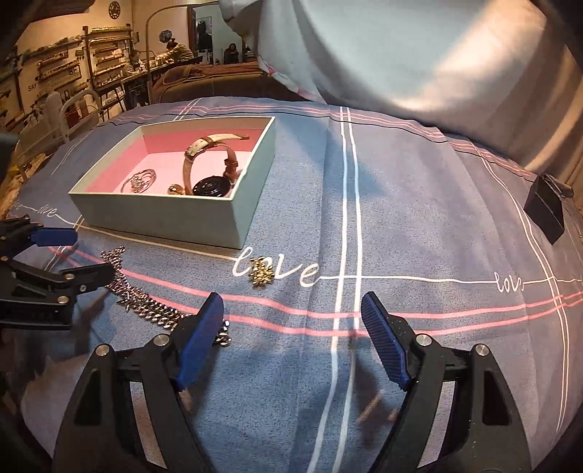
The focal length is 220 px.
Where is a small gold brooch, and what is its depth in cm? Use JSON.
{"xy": [261, 274], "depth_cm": 15.4}
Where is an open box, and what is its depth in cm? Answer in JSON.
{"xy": [190, 215], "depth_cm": 14.4}
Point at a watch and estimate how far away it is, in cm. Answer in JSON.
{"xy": [187, 169], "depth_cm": 17.0}
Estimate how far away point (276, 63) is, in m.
0.413
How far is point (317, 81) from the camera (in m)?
0.451
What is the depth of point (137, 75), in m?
1.884
